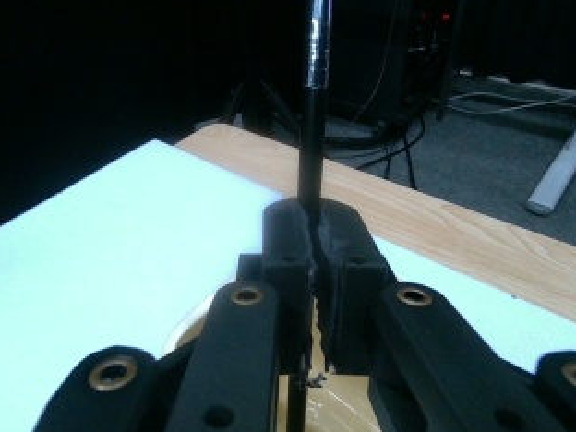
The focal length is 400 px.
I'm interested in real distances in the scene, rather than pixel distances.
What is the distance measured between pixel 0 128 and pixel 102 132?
0.784ft

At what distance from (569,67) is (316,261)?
210.4 cm

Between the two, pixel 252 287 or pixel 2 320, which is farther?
pixel 2 320

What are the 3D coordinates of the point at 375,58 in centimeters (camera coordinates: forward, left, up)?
(140.1, -30.2, 54.6)

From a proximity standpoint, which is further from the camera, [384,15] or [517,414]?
[384,15]

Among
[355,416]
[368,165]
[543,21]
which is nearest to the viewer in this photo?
[355,416]

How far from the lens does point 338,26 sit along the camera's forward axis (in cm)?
139.8

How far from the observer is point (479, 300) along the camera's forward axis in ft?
0.908

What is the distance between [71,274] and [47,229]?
0.074 m

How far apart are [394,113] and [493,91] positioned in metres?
0.663

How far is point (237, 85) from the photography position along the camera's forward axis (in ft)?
4.563

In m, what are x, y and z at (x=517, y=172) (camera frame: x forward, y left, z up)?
(1.404, -0.782, 0.148)

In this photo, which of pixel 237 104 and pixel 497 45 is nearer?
pixel 237 104

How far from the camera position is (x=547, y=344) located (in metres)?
0.250

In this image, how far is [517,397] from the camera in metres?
0.052

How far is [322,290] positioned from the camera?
8.5 centimetres

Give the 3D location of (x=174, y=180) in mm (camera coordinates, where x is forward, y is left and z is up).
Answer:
(409, 117, 37)

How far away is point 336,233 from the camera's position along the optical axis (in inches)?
3.55

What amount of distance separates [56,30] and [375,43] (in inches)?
38.65

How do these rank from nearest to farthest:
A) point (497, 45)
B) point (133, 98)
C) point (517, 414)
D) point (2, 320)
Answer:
point (517, 414), point (2, 320), point (133, 98), point (497, 45)

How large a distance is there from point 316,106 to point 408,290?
0.047m

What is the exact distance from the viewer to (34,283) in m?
0.312

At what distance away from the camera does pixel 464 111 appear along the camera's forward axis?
174.0 centimetres
